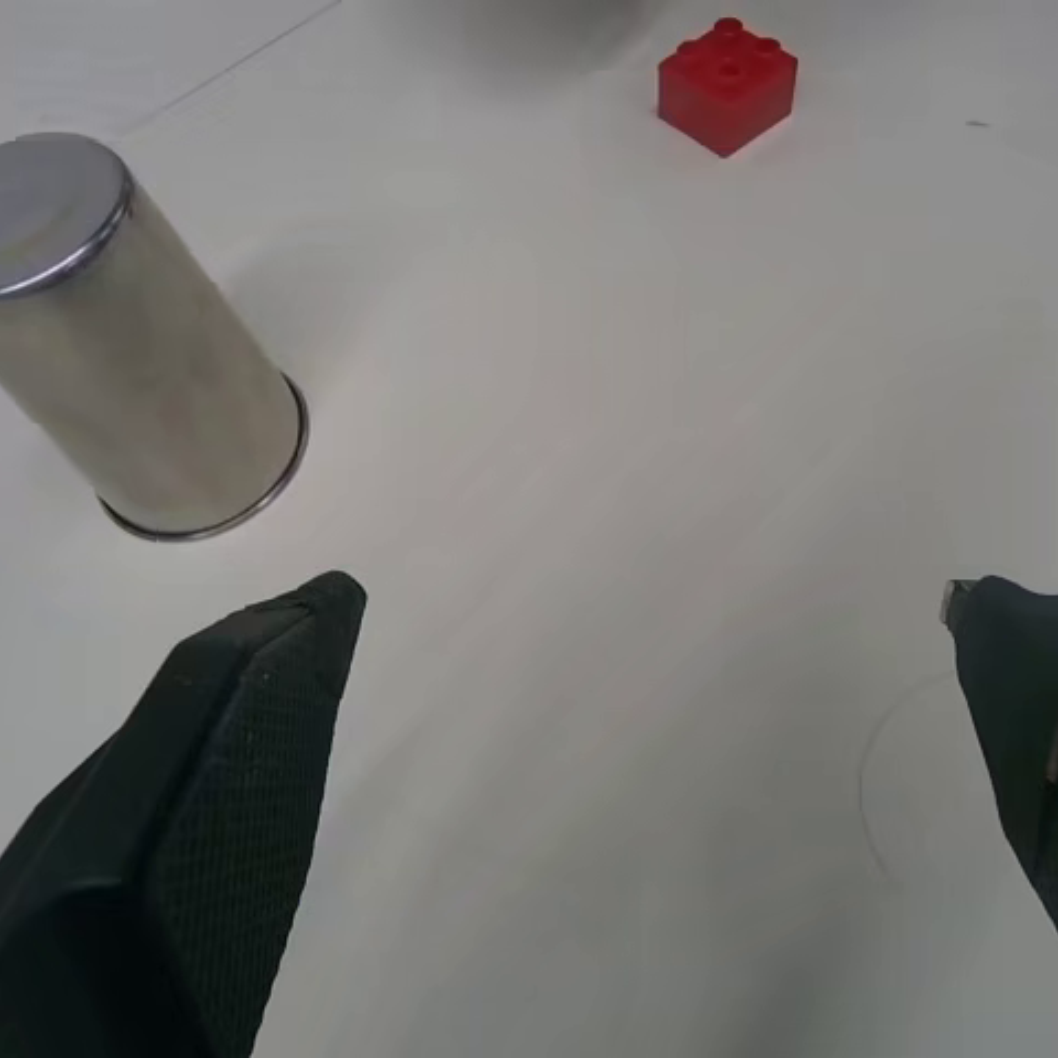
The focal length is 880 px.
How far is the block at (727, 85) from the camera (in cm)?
27.5
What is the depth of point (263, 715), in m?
0.073
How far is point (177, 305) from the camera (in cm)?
18.5
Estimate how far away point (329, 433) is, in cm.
24.3
